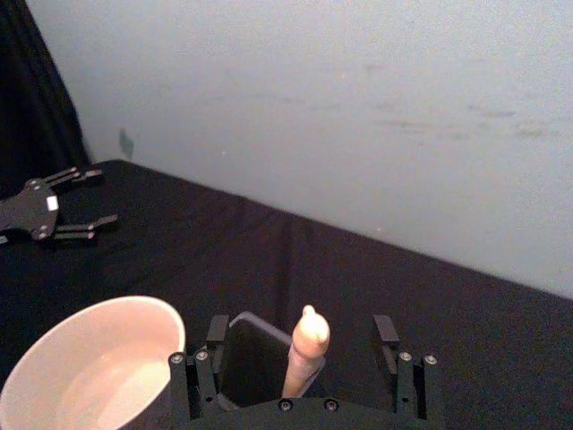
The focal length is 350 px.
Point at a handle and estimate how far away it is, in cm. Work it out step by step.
Pixel: (304, 357)
Edge pixels: (289, 349), (324, 356)
Size in pixels = √((324 - 289)² + (356 - 349)²) = 36 px
True size ≈ 1.7 cm
Distance from the camera = focal length · true size / size in pixels = 350 · 1.7 / 36 = 16.5 cm
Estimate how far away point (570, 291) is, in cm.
35.9
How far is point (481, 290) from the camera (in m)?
0.38
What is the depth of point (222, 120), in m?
0.56
